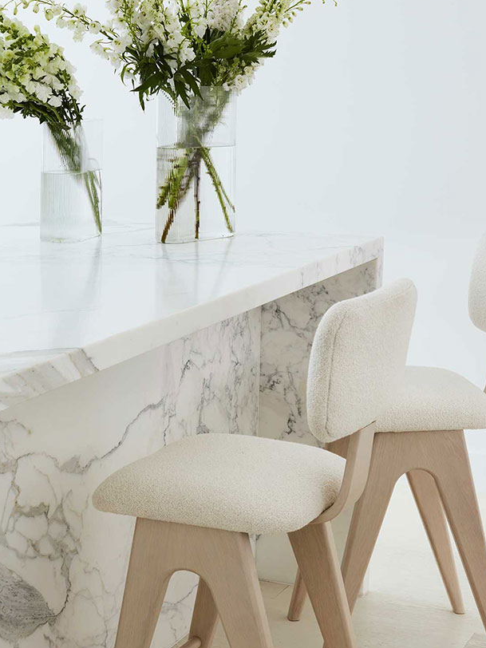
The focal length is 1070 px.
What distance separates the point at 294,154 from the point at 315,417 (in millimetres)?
2060

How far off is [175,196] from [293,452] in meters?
0.68

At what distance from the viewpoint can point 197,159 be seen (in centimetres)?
220

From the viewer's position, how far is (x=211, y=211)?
2277 millimetres

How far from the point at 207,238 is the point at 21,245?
386mm

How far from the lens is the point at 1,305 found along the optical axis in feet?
5.38

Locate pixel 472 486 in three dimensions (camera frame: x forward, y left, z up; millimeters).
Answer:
(2123, -461, -326)

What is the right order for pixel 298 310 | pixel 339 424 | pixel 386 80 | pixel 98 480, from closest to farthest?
pixel 339 424, pixel 98 480, pixel 298 310, pixel 386 80

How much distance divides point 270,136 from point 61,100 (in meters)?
1.46

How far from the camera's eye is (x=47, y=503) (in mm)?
1837

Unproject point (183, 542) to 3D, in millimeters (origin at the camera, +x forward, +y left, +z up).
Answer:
(1596, 89, -328)

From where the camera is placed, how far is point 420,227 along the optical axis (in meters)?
3.37

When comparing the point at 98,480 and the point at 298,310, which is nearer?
the point at 98,480

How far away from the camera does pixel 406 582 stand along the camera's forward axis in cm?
267

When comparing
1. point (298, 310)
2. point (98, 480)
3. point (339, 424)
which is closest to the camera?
point (339, 424)

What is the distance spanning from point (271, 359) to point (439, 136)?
111cm

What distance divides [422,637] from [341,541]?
317 mm

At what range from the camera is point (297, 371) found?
2574 mm

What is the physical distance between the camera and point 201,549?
158 centimetres

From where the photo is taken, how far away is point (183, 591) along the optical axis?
237cm

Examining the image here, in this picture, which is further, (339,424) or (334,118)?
(334,118)

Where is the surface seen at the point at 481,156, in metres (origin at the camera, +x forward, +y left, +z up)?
(3.27, -0.73, 0.51)

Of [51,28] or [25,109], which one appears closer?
[25,109]
